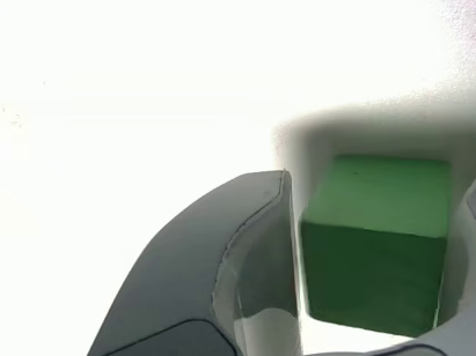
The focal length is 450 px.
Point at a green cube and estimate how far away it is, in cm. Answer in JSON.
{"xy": [375, 219], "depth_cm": 11.4}
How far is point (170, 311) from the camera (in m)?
0.078
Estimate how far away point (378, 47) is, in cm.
12.7
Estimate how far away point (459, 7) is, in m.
0.115
